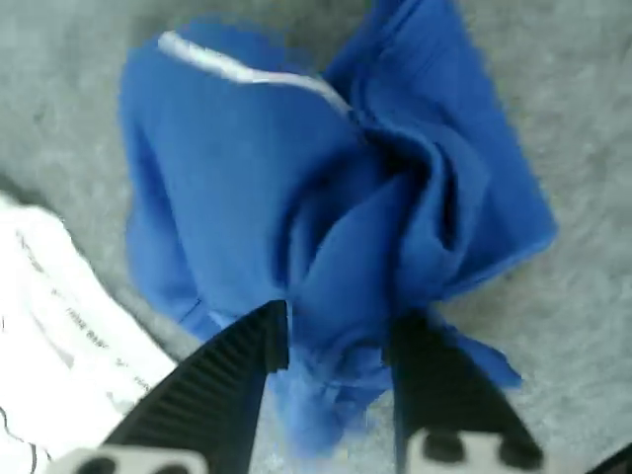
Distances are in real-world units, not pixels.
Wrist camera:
distance between point (381, 450) and point (518, 115)	189 millimetres
point (381, 450) camera depth	251 millimetres
lens-to-point (518, 115) distance	195 millimetres
depth at point (371, 458)	252 millimetres
point (73, 118) distance from viewpoint	202 millimetres
point (371, 458) ↔ point (118, 228) distance	185 millimetres
measured distance point (463, 107) to point (73, 118)	172 millimetres
